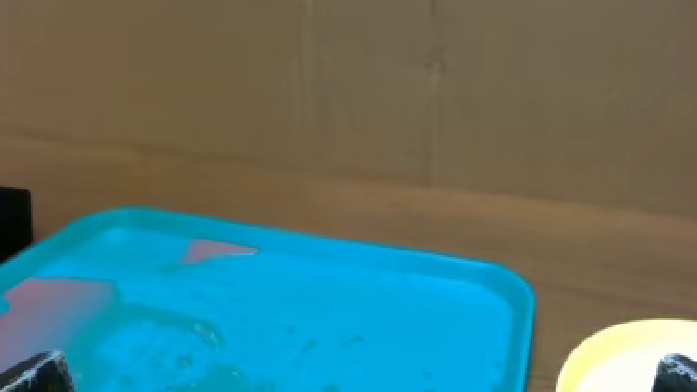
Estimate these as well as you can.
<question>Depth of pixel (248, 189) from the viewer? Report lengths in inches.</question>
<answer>25.9</answer>
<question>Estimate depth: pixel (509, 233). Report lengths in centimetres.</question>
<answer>55.2</answer>
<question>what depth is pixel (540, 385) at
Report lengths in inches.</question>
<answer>14.6</answer>
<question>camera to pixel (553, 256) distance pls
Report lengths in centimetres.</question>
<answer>51.1</answer>
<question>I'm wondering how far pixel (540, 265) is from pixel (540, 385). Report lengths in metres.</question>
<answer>0.147</answer>
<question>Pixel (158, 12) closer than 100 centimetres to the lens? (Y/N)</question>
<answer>Y.</answer>
